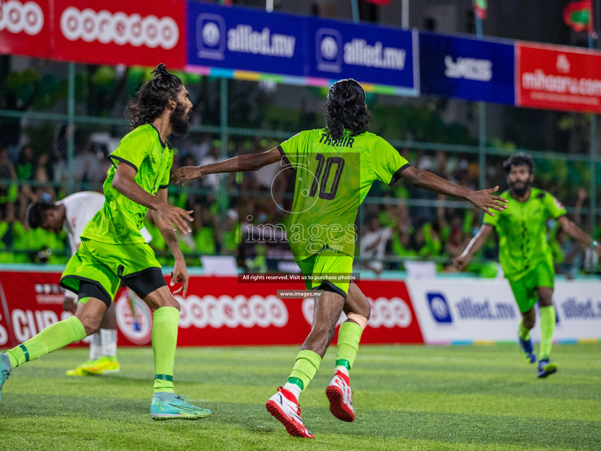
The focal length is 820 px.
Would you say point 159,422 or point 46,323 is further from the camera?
point 46,323

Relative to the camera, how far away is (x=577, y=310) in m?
16.2

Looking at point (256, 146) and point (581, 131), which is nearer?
point (256, 146)

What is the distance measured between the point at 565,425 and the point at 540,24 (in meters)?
26.8

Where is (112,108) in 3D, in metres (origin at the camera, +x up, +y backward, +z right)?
(2.63, -18.32, -4.23)

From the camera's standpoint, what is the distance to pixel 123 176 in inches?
195

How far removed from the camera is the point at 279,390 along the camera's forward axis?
465cm

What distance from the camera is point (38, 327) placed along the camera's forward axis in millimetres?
12110

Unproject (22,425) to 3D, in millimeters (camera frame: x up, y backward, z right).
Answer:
(-1210, -4938, -1684)

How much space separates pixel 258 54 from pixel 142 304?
5091mm

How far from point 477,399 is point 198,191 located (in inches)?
367

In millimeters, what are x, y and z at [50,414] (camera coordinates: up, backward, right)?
(-1258, -5430, -1667)

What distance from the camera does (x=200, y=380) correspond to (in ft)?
26.5

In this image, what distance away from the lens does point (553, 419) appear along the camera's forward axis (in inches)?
228

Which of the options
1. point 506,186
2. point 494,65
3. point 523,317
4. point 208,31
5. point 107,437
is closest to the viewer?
point 107,437

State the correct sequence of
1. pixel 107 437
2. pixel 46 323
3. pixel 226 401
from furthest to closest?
pixel 46 323 → pixel 226 401 → pixel 107 437

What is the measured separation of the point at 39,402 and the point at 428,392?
3374mm

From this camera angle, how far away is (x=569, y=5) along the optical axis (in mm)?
20826

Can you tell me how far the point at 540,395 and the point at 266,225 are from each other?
10058mm

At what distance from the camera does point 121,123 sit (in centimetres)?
1524

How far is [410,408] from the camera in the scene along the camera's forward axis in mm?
6232

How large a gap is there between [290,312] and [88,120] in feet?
16.9

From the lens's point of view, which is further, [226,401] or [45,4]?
[45,4]
